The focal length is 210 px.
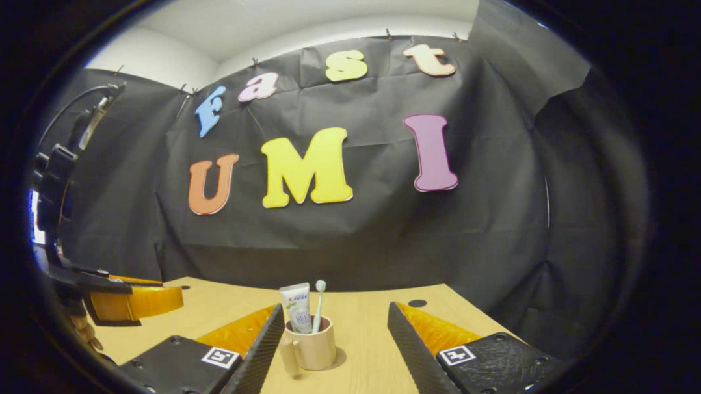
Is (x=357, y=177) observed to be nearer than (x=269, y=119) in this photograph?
Yes

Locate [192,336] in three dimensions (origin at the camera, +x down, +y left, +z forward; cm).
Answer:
(35.1, 35.5, 25.8)

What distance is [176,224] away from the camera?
2.620 feet

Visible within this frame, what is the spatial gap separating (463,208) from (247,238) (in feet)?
2.567

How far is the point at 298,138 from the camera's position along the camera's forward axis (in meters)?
0.799

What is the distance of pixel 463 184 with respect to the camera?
23.67 inches

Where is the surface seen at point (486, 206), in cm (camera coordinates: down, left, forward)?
(2.5, -44.2, 57.5)

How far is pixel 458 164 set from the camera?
608 mm

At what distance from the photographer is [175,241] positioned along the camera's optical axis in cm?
77.6

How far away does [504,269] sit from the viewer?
1.729 feet

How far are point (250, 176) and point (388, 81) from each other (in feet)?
2.464

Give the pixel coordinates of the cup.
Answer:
[311, 347]

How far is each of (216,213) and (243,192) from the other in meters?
0.180

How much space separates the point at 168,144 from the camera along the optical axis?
0.936 meters

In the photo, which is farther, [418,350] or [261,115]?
[261,115]

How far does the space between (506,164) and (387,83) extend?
595mm

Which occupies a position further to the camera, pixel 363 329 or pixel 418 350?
pixel 363 329

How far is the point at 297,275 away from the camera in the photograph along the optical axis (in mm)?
679
